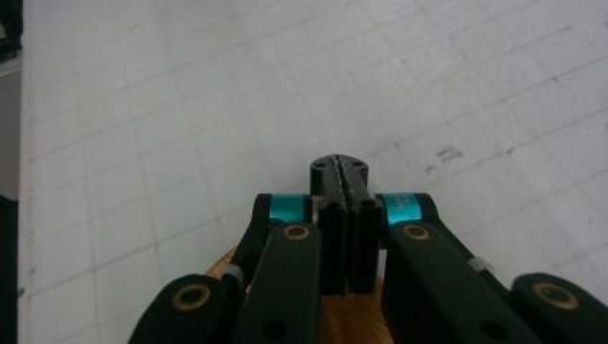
**From this vantage point, how far off is pixel (290,89)?**
About 5.3 in from the camera.

**From this vantage point, how far off is pixel (372,184)?**
About 4.4 in from the camera.

**From this vantage point, how far off is pixel (468,92)?**
About 4.9 in from the camera.

**From this vantage point, how far off is pixel (296,96)?**
About 5.2 in from the camera.

**From this vantage point, how far off is pixel (301,230)?**
About 2.6 in from the camera.

**From this vantage point, how far off is pixel (142,101)?**
About 5.5 in from the camera.

**Give the depth of pixel (481,141) relative to the camera.**
The camera is 4.6 in from pixel (481,141).

